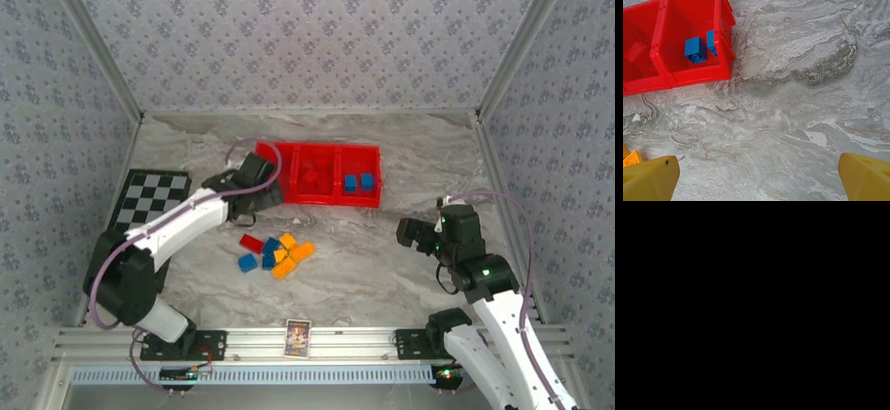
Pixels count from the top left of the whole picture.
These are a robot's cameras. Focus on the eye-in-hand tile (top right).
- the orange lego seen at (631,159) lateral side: Left
